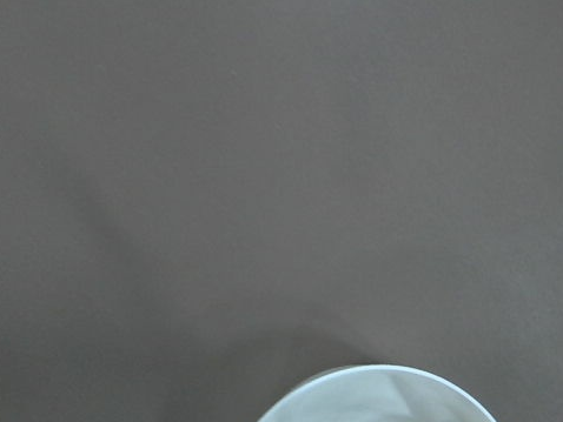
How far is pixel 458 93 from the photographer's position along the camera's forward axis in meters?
0.260

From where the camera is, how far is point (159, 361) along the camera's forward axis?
25.0cm

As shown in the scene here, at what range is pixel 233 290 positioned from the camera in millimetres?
252

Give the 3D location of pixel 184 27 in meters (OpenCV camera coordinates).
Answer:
(-0.044, -0.084, 0.255)

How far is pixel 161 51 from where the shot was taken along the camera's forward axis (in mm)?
254

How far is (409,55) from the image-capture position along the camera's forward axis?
26.0 cm

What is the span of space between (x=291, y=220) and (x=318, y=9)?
0.326 ft

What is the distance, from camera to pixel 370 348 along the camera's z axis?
0.254m

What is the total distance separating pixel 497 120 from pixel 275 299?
0.449 feet

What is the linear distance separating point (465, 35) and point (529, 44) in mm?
32

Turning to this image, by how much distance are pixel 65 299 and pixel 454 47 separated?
0.214 meters

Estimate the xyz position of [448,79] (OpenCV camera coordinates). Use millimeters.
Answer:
(80, -63, 260)

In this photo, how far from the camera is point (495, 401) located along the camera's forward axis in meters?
0.257

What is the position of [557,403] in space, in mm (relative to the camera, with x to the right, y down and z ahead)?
(135, 95, 259)

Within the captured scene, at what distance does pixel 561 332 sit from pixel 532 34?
0.480 feet

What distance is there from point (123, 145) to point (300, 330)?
117 mm

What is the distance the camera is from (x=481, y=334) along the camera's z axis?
25.8 cm

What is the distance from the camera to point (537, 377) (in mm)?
259
